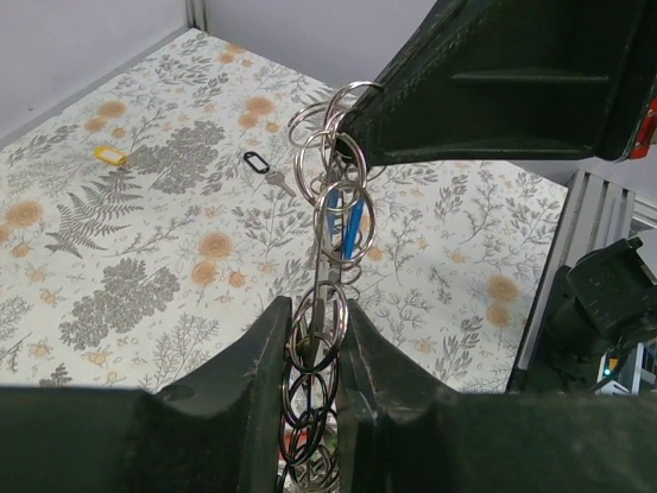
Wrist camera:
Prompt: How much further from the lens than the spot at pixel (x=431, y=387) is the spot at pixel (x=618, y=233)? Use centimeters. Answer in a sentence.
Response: In this image, the spot at pixel (x=618, y=233) is behind the spot at pixel (x=431, y=387) by roughly 57.5 centimetres.

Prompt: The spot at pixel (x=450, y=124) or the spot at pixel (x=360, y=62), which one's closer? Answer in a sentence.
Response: Between the spot at pixel (x=360, y=62) and the spot at pixel (x=450, y=124), the one closer to the camera is the spot at pixel (x=450, y=124).

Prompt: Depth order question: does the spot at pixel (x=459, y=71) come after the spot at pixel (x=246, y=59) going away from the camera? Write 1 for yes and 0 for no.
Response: 0

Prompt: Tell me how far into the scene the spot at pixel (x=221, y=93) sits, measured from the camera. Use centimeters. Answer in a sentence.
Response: The range from the camera to the spot at pixel (x=221, y=93) is 74.0 centimetres.

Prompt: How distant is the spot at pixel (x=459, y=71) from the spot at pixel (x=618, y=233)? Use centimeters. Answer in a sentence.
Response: From the spot at pixel (x=618, y=233) to the spot at pixel (x=459, y=71) it is 64.1 centimetres.

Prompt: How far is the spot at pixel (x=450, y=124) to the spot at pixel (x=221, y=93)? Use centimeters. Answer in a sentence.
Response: The 3D distance between the spot at pixel (x=450, y=124) and the spot at pixel (x=221, y=93) comes to 66.9 centimetres.

